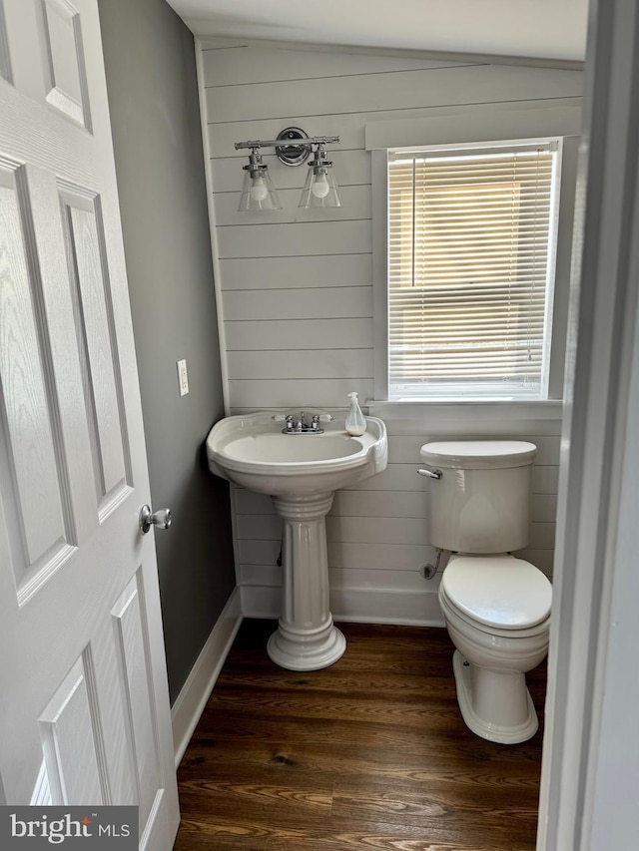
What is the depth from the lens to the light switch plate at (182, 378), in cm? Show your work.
Edge pixels: (180, 359), (185, 395)
Real size parallel to the image plane: about 11.8 cm
Size in pixels = sqrt((185 - 180)^2 + (395 - 359)^2) = 36 px
Focal length: about 590 px
Depth = focal length * real size / size in pixels = 590 * 11.8 / 36 = 193.4 cm
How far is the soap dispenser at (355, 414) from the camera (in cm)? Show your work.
Edge pixels: (355, 392), (355, 436)
Real size parallel to the image plane: about 16.4 cm
Size in pixels = 436 - 392 = 44 px
Depth = focal length * real size / size in pixels = 590 * 16.4 / 44 = 219.9 cm
